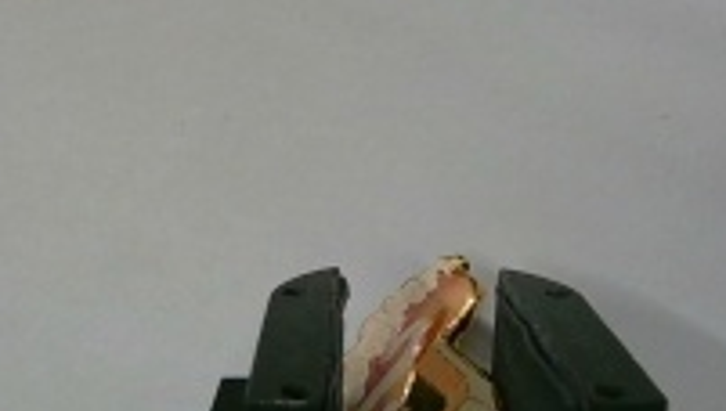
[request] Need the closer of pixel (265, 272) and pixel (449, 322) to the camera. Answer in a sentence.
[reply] When pixel (265, 272) and pixel (449, 322) are compared by distance to the camera, the closer is pixel (449, 322).
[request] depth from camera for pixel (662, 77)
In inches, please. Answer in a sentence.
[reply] From where the picture was taken, pixel (662, 77) is about 5.3 inches away.
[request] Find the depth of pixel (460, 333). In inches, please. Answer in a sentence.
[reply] The camera is separated from pixel (460, 333) by 4.4 inches.
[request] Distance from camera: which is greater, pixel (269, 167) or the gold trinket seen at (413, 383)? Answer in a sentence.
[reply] Between pixel (269, 167) and the gold trinket seen at (413, 383), the greater distance from the camera belongs to pixel (269, 167).
